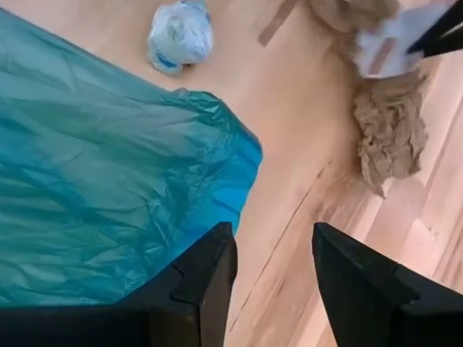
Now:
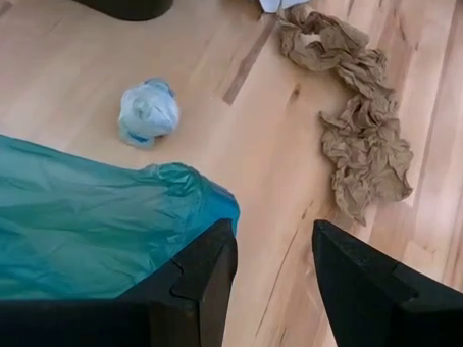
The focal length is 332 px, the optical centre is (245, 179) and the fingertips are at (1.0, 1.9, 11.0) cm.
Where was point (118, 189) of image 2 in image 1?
[147, 105]
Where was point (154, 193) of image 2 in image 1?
[183, 116]
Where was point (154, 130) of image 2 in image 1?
[185, 56]
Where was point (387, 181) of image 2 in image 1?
[403, 157]
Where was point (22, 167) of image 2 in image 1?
[49, 62]
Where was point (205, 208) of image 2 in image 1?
[231, 143]
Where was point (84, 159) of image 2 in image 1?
[114, 67]
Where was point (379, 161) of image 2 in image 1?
[402, 136]
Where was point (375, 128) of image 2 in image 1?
[403, 101]
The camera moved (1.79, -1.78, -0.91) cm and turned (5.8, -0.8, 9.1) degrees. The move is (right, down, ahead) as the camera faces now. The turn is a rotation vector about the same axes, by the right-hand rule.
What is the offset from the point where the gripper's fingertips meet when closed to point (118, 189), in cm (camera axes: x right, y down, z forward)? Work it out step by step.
In image 1: (147, 105)
Lens distortion: small
With the camera's turn undone = (147, 105) rotated by (-5.8, 0.8, -9.1) degrees = (146, 155)
Disparity in y = 155 - 189 = -34 px
Pixels from centre = 155 - 179 = -24 px
Depth = (focal length × move down - pixels from centre × move ahead) / disparity = (332 × (-1.78) - (-24) × (-0.91)) / (-34) = (-590.96 - 21.84) / (-34) = -612.8 / (-34) = 18.0 cm
Right of the camera = (x - centre x) × depth / focal length = (118 - 245) × 18.0 / 332 = -6.9 cm
Down from the camera = (y - centre y) × depth / focal length = (189 - 179) × 18.0 / 332 = 0.5 cm
From the fingertips = (right, down, depth) - fingertips = (-6.9, 0.5, 18.0) - (1.0, 1.9, 11.0) = (-7.9, -1.4, 7.0) cm
Is that point where the fingertips would close? no
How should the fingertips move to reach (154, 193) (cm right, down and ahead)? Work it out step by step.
In image 1: (183, 116)
Lens distortion: small
With the camera's turn undone = (183, 116) rotated by (-5.8, 0.8, -9.1) degrees = (182, 160)
Disparity in y = 160 - 193 = -33 px
Pixels from centre = 160 - 179 = -19 px
Depth = (focal length × move down - pixels from centre × move ahead) / disparity = (332 × (-1.78) - (-19) × (-0.91)) / (-33) = (-590.96 - 17.29) / (-33) = -608.25 / (-33) = 18.4 cm
Right of the camera = (x - centre x) × depth / focal length = (154 - 245) × 18.4 / 332 = -5.0 cm
Down from the camera = (y - centre y) × depth / focal length = (193 - 179) × 18.4 / 332 = 0.8 cm
From the fingertips = (right, down, depth) - fingertips = (-5.0, 0.8, 18.4) - (1.0, 1.9, 11.0) = (-6.0, -1.1, 7.4) cm
Is that point where the fingertips would close? no
